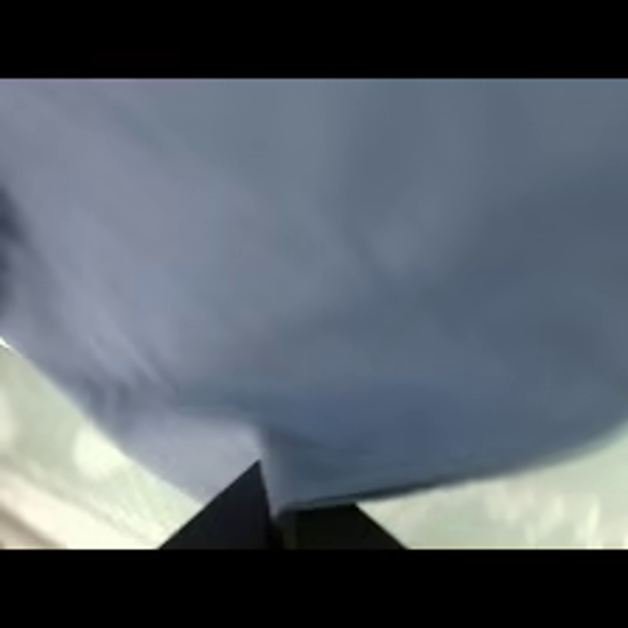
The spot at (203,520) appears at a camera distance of 14.3 cm.
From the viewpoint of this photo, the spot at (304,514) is 15.0 cm away.
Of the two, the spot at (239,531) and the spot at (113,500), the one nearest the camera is the spot at (239,531).
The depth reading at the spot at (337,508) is 15.0 cm.
